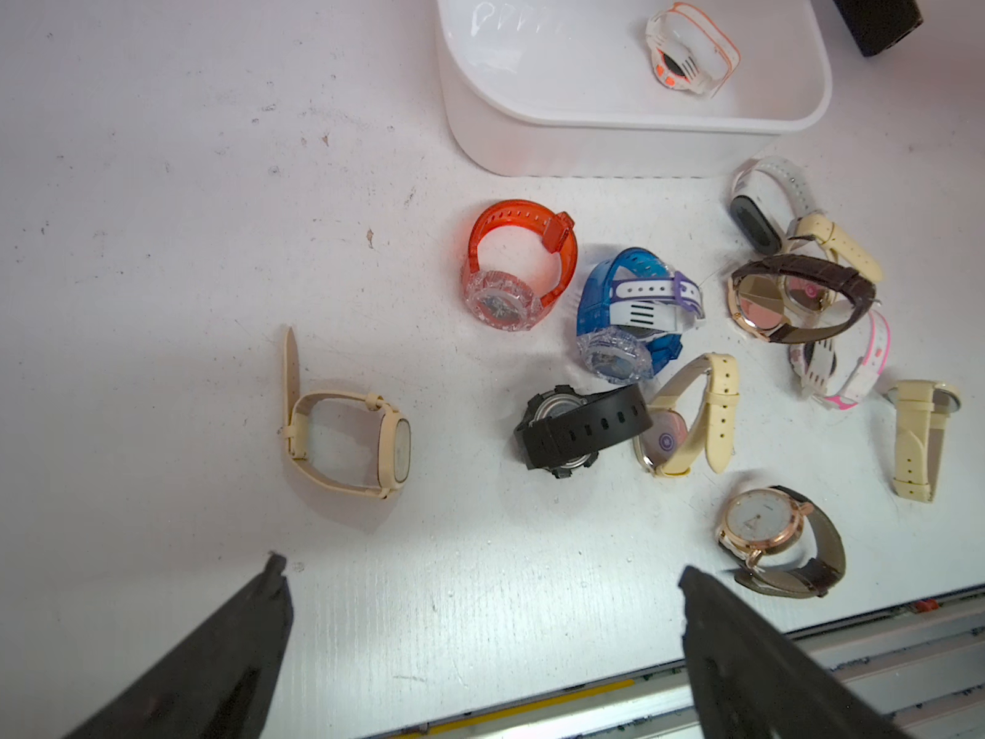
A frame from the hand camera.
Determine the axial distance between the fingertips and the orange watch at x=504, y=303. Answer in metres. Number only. 0.145
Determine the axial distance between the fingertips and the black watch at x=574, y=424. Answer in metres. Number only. 0.092
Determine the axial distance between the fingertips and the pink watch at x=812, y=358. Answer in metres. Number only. 0.183
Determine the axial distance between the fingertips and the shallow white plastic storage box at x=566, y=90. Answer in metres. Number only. 0.274
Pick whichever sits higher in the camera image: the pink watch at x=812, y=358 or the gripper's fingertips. the pink watch at x=812, y=358
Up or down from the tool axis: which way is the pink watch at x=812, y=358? down
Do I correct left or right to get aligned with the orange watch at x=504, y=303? right
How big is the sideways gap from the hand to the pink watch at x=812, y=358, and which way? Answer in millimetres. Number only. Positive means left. -220
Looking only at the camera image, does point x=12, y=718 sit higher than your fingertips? no
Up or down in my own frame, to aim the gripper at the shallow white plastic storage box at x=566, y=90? up
